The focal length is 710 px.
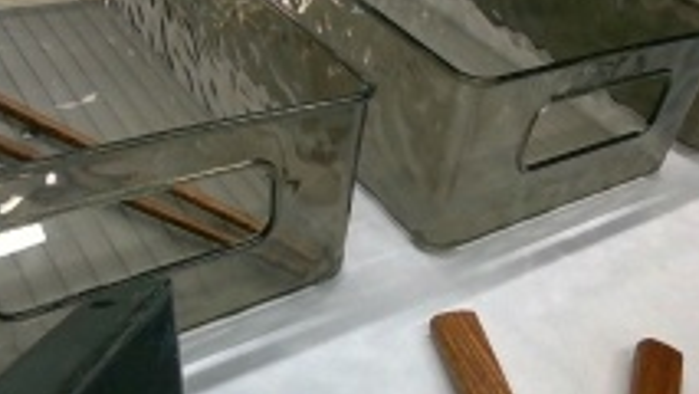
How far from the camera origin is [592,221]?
0.31 metres

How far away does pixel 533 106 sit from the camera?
9.94 inches

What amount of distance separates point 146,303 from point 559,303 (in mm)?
205

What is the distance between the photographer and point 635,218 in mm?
315

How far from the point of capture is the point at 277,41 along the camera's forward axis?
0.26 metres

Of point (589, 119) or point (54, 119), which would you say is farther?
point (589, 119)

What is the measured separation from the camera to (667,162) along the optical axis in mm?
356

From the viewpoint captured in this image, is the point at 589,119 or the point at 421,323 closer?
the point at 421,323

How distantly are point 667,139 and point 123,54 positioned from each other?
0.27 m

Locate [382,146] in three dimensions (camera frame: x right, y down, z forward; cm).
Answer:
(1.3, -1.9, 28.4)

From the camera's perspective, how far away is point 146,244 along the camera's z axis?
10.41 inches

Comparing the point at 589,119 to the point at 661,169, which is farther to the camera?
the point at 589,119

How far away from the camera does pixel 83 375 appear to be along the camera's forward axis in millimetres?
72

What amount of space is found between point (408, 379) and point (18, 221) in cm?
12.3

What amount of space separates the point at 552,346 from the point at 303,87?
0.415 ft

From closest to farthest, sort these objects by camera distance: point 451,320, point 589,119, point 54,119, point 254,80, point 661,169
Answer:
point 451,320 → point 254,80 → point 54,119 → point 661,169 → point 589,119

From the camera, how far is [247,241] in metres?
0.22

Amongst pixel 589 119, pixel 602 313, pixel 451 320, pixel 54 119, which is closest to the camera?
pixel 451 320

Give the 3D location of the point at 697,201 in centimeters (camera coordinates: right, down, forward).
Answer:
(16.6, 0.2, 33.0)

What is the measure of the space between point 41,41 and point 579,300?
0.29m

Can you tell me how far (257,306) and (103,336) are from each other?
6.61 inches

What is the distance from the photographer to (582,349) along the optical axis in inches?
9.69

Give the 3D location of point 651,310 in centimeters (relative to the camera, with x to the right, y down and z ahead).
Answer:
(11.7, 4.4, 26.7)
